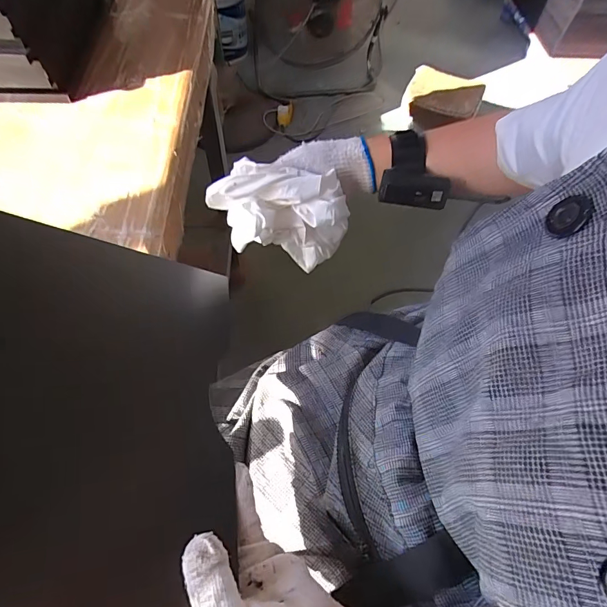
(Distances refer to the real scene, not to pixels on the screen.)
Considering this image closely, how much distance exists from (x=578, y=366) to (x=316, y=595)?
0.22 metres

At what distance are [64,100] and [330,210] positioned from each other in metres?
0.43

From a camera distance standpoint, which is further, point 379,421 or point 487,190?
point 487,190

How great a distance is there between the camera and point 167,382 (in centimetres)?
61.1

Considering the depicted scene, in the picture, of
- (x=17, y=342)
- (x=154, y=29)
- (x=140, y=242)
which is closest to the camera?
(x=140, y=242)

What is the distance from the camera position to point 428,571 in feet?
0.92

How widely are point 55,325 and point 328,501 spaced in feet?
1.39

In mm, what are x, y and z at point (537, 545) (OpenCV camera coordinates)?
(95, 98, 160)

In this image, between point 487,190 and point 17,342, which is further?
point 17,342

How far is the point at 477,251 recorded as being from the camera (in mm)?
266

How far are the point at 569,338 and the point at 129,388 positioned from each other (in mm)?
571

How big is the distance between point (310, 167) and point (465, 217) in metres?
0.28

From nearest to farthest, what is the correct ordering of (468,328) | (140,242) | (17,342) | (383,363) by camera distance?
(468,328) → (383,363) → (140,242) → (17,342)

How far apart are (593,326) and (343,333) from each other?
0.918 ft

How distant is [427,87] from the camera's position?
5.458 feet

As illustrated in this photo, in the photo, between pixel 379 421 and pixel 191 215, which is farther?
pixel 191 215

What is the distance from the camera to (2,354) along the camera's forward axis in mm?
509

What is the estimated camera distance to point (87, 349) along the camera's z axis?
0.55m

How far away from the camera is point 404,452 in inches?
12.32

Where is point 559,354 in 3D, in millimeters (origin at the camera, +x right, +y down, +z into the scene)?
(120, 24, 185)

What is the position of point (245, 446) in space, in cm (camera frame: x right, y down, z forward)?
(-5.5, 13.5, 37.5)

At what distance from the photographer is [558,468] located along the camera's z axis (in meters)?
0.16

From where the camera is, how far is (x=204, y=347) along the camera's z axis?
2.004 feet
